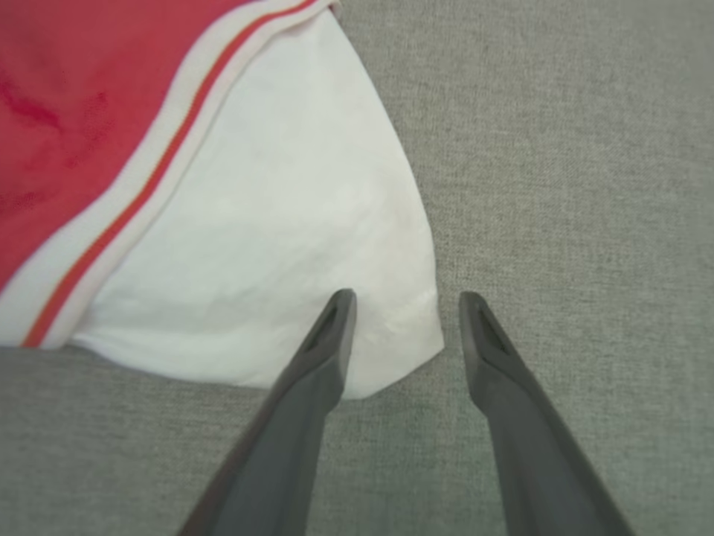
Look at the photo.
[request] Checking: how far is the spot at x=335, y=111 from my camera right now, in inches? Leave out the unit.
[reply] 5.2
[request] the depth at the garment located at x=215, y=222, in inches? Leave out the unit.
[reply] 4.9
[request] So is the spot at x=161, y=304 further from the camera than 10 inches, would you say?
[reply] No.
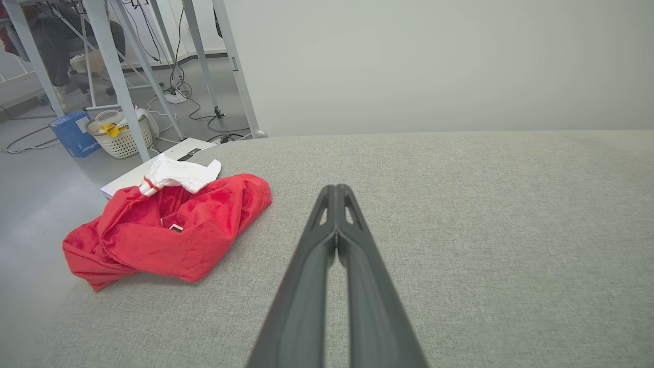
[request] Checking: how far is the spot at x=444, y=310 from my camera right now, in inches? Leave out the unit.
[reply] 7.6
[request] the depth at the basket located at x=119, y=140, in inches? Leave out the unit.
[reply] 41.2
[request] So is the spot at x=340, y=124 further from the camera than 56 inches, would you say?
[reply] No.
